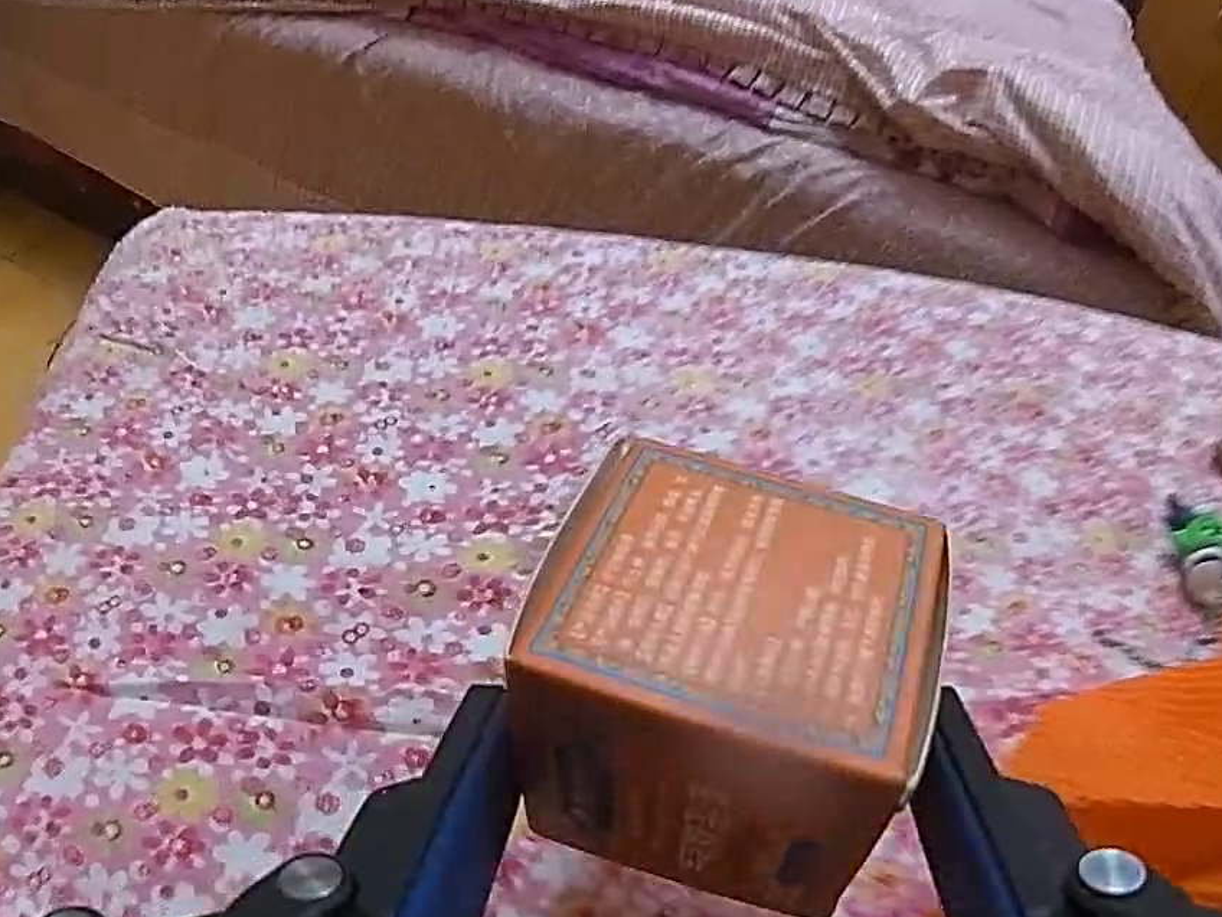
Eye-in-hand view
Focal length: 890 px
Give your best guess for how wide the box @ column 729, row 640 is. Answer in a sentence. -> Width-wise, the box @ column 729, row 640 comes in at 1.9 inches.
